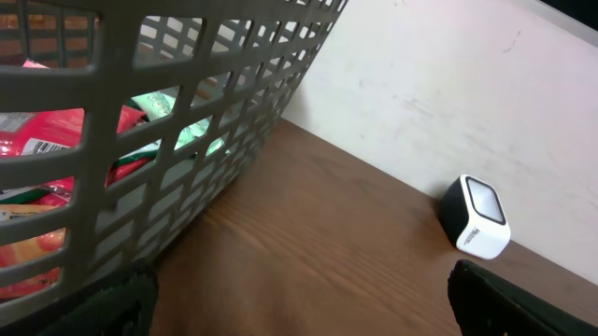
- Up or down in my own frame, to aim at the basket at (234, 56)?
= up
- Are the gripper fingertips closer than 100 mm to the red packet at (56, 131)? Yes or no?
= No
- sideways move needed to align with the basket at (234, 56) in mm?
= left: 28
